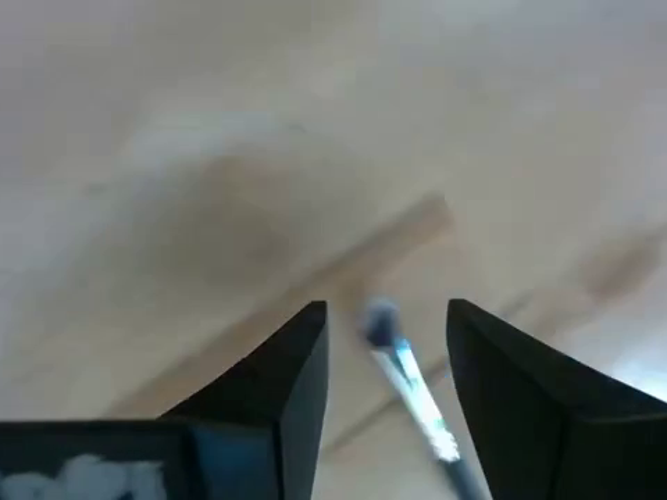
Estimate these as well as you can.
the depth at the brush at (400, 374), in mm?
132 millimeters.
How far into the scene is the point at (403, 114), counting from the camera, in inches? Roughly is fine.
5 inches.
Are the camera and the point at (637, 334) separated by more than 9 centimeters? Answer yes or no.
Yes.
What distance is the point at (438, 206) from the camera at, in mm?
130 millimeters.
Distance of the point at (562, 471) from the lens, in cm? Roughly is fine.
6 centimeters.
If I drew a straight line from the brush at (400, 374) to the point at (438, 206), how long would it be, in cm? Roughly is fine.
5 centimeters.
